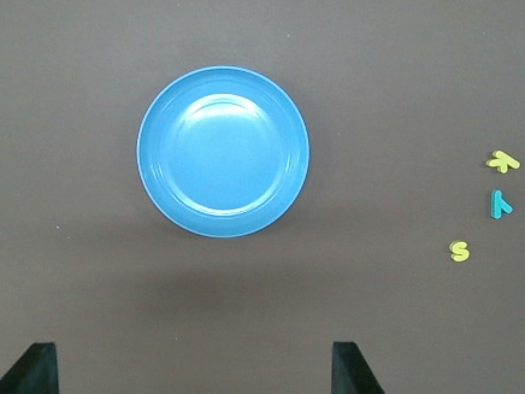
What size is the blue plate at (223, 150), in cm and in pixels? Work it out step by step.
Real size ≈ 19.7 cm
Edges: (137, 151), (308, 151)
Size in the image = 308 − 137 = 171 px
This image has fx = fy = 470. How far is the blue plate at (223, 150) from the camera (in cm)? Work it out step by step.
Depth = focal length × real size / size in the image = 470 × 19.7 / 171 = 54.1 cm
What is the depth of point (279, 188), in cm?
55.3
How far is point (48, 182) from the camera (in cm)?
56.3
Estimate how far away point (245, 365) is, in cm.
58.8
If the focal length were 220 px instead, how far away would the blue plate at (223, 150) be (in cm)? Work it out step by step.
Depth = focal length × real size / size in the image = 220 × 19.7 / 171 = 25.3 cm
